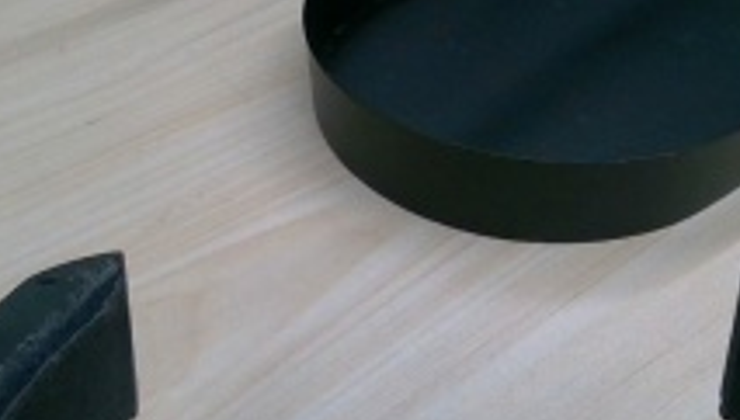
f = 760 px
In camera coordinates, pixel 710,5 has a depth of 29 centimetres.
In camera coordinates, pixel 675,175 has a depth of 20 centimetres.
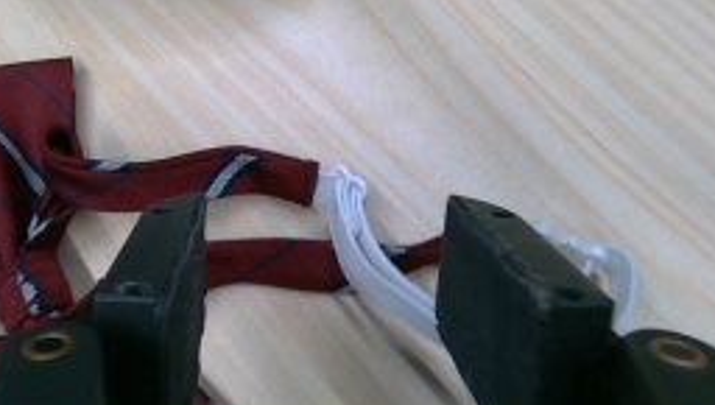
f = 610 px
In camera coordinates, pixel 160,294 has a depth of 7 centimetres.
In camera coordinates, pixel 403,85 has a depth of 17 centimetres.
